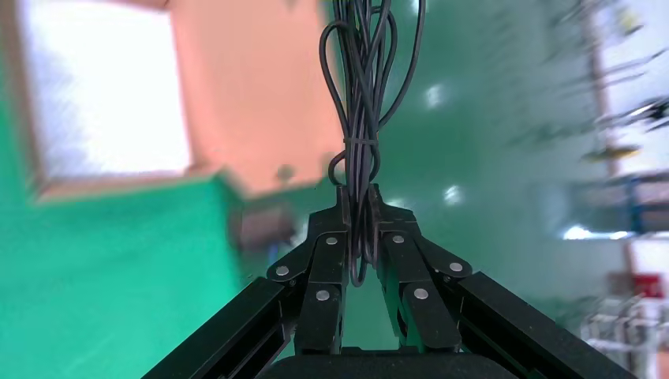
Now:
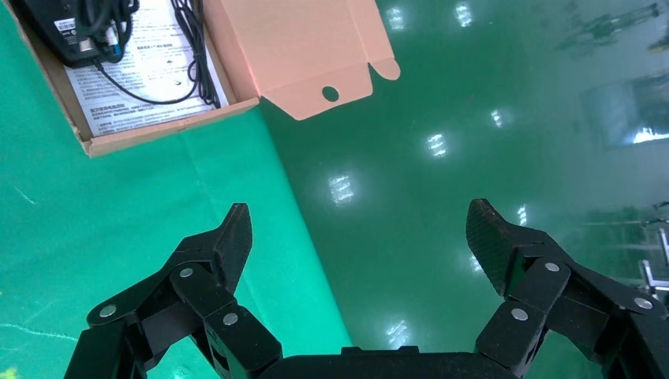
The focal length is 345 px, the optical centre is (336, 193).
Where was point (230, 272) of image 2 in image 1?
on the gripper
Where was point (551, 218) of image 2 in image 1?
hidden
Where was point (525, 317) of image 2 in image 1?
on the gripper
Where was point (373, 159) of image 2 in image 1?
hidden
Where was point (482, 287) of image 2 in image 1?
hidden
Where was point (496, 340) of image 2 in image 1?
on the gripper
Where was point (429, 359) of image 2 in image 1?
on the gripper
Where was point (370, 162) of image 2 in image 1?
hidden
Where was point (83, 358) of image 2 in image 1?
on the gripper
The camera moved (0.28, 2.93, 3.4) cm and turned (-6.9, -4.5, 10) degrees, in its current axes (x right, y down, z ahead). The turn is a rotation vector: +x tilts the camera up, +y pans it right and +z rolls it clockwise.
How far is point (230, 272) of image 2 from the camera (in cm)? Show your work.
Same point in image 1: it moves with the camera, so can't triangulate
Depth ≈ 12.1 cm
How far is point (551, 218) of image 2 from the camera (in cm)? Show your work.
Same point in image 1: hidden, so can't triangulate
Depth ≈ 94.8 cm
